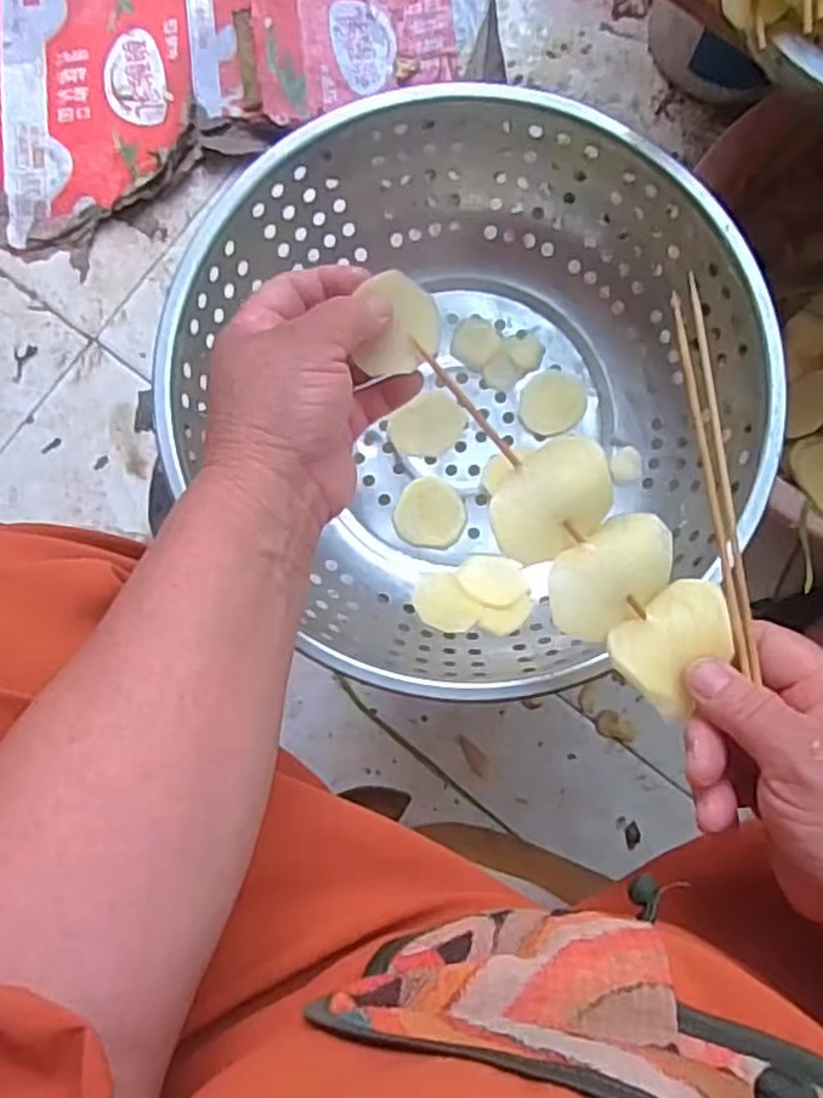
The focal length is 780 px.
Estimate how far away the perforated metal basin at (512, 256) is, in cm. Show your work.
Edge pixels: (152, 391), (788, 391)
True size ≈ 38.0 cm
Size in the image = 788 − 152 = 636 px
Distance = focal length × true size / size in the image = 780 × 38.0 / 636 = 46.6 cm
